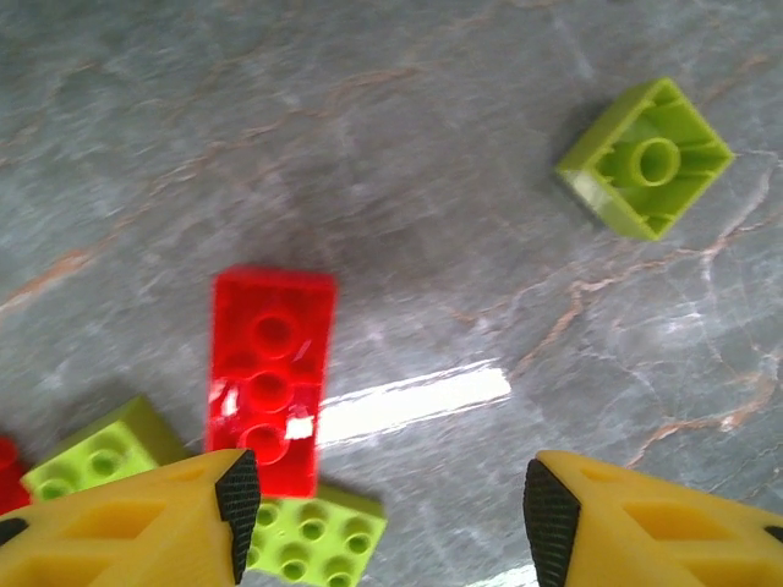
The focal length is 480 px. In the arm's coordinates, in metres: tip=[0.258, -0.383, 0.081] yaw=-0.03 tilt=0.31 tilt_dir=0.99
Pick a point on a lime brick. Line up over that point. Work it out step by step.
Lime brick: at (312, 532)
Going straight down, the gripper lands at: (360, 364)
Offset right in the picture ~ -0.018 m
Offset up in the picture ~ -0.053 m
Picture right, in the arm's axes = (cos(yaw), sin(yaw)) = (cos(-0.03), sin(-0.03)) = (1.000, -0.030)
Picture up, in the arm's axes = (-sin(yaw), cos(yaw)) = (0.030, 1.000)
Move = offset right * picture right + offset up * picture up = -0.018 * (1.000, -0.030) + (-0.053) * (0.030, 1.000) = (-0.020, -0.052) m
New position = tip + move = (0.258, -0.383) + (-0.020, -0.052) = (0.238, -0.435) m
Length of the move = sqrt((-0.020)**2 + (-0.052)**2) = 0.056 m
Lined up before the move (within 0.02 m)? 0.056 >= 0.02, so no
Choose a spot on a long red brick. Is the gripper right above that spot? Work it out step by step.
Long red brick: at (270, 368)
Going straight down, the gripper lands at: (360, 364)
Offset right in the picture ~ -0.026 m
Offset up in the picture ~ 0.008 m
Picture right, in the arm's axes = (cos(yaw), sin(yaw)) = (cos(-0.03), sin(-0.03)) = (1.000, -0.030)
Picture up, in the arm's axes = (-sin(yaw), cos(yaw)) = (0.030, 1.000)
Move = offset right * picture right + offset up * picture up = -0.026 * (1.000, -0.030) + 0.008 * (0.030, 1.000) = (-0.026, 0.009) m
New position = tip + move = (0.258, -0.383) + (-0.026, 0.009) = (0.232, -0.374) m
Length of the move = sqrt((-0.026)**2 + 0.009**2) = 0.028 m
Lined up (within 0.02 m)? 0.028 >= 0.02, so no
